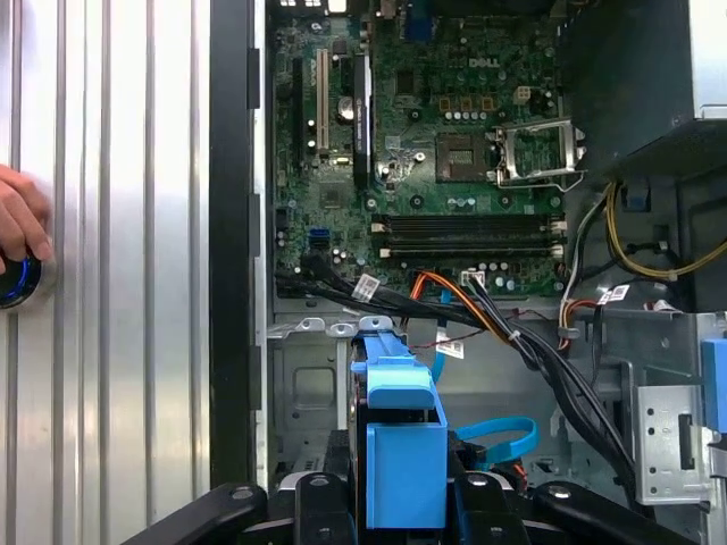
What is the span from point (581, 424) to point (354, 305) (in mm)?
160

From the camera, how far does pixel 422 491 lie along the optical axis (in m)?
0.11

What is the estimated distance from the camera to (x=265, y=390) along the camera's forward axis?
0.738ft

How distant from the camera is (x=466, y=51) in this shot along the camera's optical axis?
387mm

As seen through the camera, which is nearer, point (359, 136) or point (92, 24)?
point (359, 136)

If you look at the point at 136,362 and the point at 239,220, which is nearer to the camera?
the point at 239,220

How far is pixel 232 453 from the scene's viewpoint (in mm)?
215

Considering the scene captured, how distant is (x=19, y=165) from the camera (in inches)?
15.63

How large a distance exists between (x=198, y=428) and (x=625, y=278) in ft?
1.28

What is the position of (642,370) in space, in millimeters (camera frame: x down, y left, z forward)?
(58, -176, 279)

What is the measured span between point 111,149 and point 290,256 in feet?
0.63

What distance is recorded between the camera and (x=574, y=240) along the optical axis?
15.20 inches

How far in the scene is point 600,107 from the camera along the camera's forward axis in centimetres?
33.4

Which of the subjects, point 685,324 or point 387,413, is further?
point 685,324

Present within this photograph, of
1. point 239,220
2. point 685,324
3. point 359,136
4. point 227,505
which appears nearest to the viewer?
point 227,505

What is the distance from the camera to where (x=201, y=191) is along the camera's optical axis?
15.70 inches

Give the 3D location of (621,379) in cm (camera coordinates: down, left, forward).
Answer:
(8.5, -21.9, 37.4)

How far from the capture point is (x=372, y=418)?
4.58 inches

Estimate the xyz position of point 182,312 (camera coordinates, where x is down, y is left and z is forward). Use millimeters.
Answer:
(31, 156, 393)

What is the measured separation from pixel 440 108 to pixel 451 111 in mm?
11

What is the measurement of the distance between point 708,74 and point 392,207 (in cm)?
21.9

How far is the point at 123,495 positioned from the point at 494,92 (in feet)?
1.55

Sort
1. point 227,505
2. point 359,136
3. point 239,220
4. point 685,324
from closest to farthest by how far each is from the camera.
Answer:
point 227,505
point 239,220
point 685,324
point 359,136
